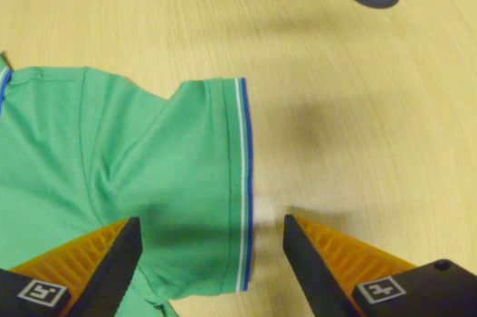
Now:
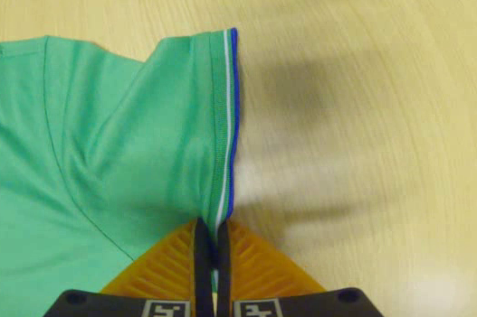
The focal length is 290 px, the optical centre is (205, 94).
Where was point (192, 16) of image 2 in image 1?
[211, 59]
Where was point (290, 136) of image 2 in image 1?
[286, 167]
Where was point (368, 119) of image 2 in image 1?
[356, 156]
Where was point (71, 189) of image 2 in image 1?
[93, 199]
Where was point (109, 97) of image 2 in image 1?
[136, 125]
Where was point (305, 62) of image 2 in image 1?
[304, 105]
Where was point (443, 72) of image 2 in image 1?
[431, 115]
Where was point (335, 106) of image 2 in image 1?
[327, 143]
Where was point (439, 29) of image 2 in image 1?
[431, 75]
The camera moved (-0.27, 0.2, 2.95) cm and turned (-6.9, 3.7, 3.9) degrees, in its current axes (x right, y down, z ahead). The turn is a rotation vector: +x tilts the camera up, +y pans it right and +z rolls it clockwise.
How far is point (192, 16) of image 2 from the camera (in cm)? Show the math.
Match in image 1: (211, 59)
Lens distortion: too large to triangulate
Estimated depth ≈ 16.3 cm
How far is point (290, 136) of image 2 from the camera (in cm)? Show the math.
Match in image 1: (286, 167)
Lens distortion: too large to triangulate
Estimated depth ≈ 14.2 cm
